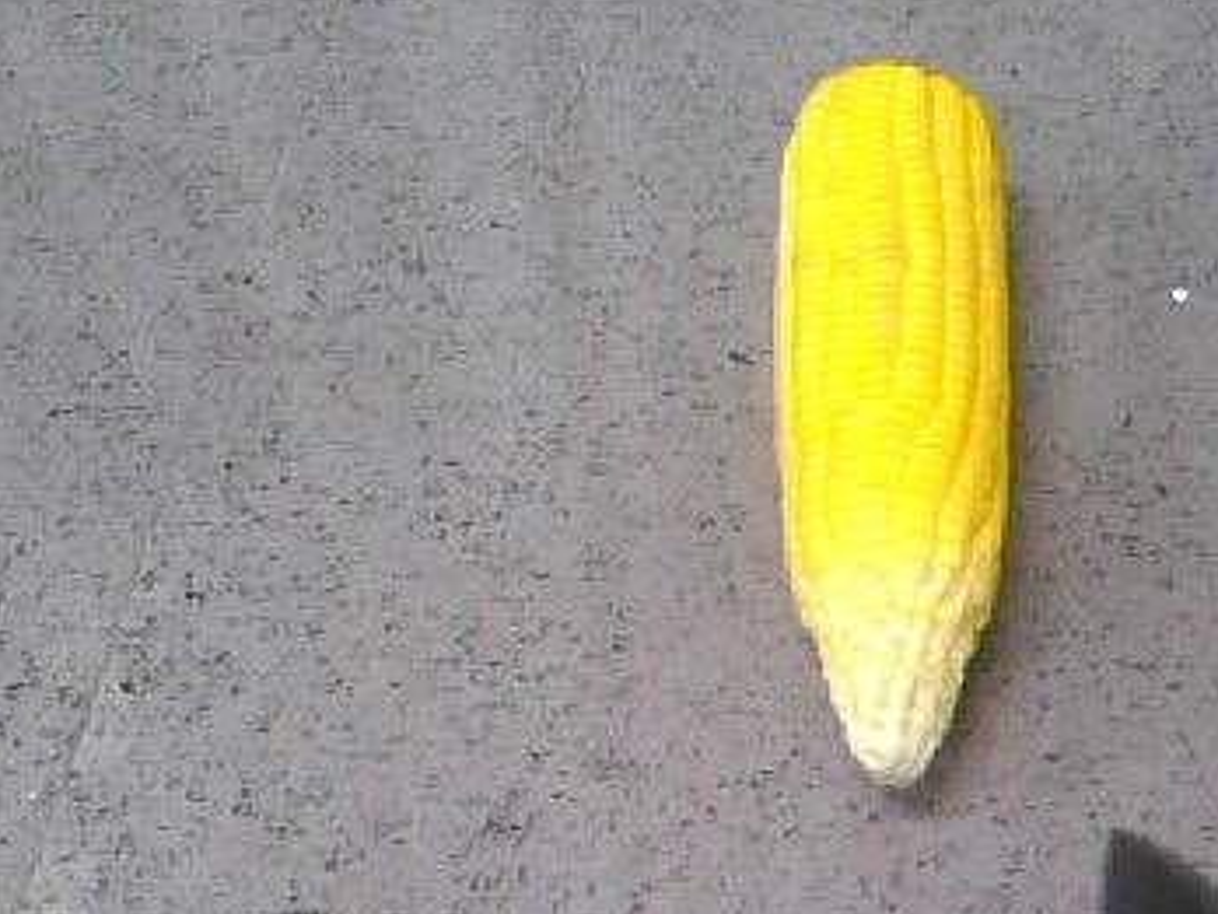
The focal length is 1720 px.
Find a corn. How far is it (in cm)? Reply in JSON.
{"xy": [894, 351], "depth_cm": 33.4}
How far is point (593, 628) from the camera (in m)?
0.348
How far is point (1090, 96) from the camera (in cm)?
46.4
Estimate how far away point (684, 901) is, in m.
0.307
